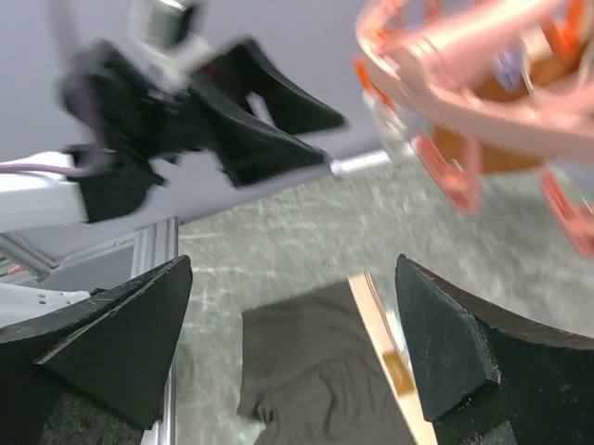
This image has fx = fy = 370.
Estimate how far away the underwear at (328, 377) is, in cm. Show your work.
True size ≈ 20.4 cm
Endpoints: (238, 405), (379, 362)
Apparent size = √((379 − 238)² + (405 − 362)²) = 147 px
Distance = focal length × true size ÷ apparent size = 370 × 20.4 ÷ 147 = 51.3 cm
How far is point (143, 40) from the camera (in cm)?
27.8
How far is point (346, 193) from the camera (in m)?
0.70
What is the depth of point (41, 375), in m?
0.07
